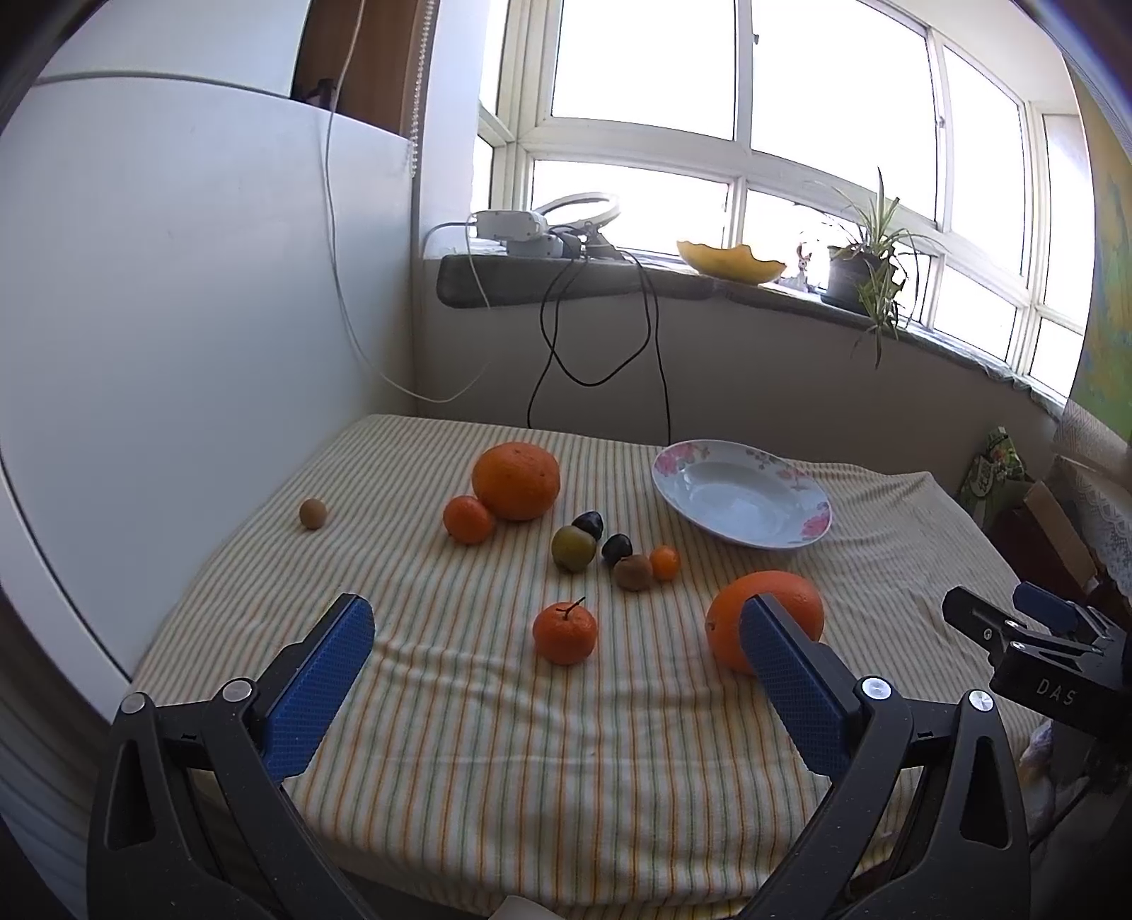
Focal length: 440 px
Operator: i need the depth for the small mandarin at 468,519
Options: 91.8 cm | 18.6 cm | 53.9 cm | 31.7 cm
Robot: 31.7 cm
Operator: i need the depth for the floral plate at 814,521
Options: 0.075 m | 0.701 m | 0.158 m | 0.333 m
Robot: 0.333 m
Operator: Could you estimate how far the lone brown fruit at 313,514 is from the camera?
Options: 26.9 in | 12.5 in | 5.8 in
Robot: 12.5 in
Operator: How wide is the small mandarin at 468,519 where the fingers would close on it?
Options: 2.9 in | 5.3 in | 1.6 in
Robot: 1.6 in
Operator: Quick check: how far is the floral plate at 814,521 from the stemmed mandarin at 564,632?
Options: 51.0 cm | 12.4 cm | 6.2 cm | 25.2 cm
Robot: 25.2 cm
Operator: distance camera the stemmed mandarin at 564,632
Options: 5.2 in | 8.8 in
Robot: 8.8 in
